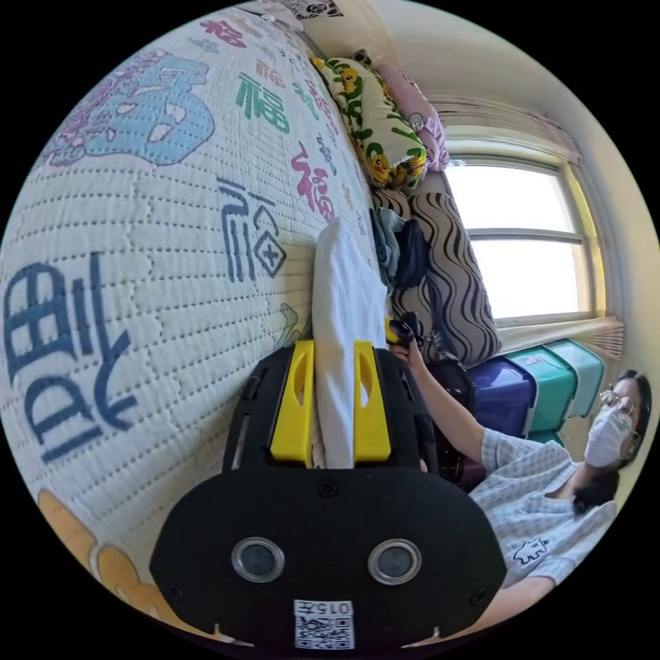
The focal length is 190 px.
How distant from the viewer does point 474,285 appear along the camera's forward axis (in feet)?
3.264

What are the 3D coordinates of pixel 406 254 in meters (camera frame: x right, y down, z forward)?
(0.334, -0.374, 0.795)

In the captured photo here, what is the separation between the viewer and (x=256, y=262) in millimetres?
131

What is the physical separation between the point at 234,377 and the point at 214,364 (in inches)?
0.68

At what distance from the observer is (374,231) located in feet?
2.570

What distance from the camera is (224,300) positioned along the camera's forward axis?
10.3cm

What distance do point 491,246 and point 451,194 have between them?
2.111ft

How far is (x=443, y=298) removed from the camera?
3.478ft

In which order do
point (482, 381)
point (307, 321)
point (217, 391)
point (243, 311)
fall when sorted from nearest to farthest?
1. point (217, 391)
2. point (243, 311)
3. point (307, 321)
4. point (482, 381)

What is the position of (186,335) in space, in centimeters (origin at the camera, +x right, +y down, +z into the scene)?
(-7.0, -0.1, 7.7)

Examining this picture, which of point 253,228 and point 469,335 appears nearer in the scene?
point 253,228

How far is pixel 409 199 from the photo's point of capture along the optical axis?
1.023 m

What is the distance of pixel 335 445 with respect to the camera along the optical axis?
0.613 ft

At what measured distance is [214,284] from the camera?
0.312 ft

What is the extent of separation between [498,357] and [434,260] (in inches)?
31.09

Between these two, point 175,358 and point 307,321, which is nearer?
point 175,358

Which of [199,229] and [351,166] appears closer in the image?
[199,229]

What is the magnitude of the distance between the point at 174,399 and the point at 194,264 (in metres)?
0.067

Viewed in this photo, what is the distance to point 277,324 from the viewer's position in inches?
6.07

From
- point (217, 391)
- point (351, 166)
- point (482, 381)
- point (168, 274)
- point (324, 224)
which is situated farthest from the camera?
point (482, 381)

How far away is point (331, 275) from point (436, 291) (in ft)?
3.667

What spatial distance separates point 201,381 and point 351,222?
44.0cm

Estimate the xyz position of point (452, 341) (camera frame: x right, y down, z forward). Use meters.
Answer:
(0.752, 0.027, 1.089)
